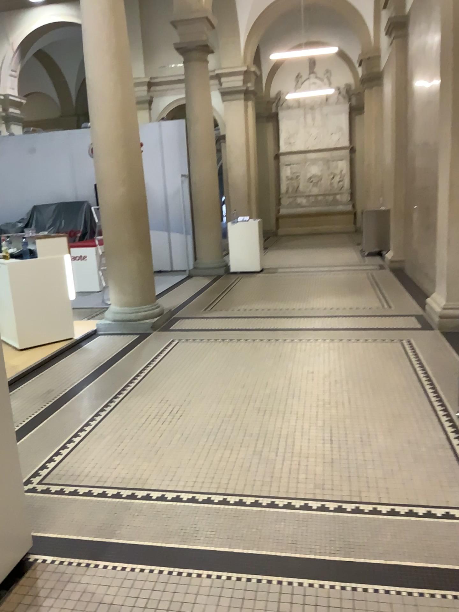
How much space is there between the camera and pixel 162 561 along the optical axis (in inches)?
83.4

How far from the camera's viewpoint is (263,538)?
2234mm

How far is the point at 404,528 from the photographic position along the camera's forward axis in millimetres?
2238

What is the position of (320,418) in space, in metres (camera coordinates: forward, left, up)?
(3.39, -0.61, -0.79)

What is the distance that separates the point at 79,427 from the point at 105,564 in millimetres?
1412

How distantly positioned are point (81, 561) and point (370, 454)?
1.62 meters

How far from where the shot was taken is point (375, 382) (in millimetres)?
3955

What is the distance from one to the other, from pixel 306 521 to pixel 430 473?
2.54 ft

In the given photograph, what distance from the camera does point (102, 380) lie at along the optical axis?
4.34 m

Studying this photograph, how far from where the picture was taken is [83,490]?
2.67 meters

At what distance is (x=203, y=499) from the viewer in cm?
254

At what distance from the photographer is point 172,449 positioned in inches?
121

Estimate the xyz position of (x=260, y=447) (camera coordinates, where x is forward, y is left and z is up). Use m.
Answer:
(3.05, -0.19, -0.89)

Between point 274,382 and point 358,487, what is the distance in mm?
1568

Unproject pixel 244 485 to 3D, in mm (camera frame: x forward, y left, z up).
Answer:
(2648, -80, -967)

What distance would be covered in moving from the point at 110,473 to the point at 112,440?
428 millimetres

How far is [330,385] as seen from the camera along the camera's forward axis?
13.0 feet
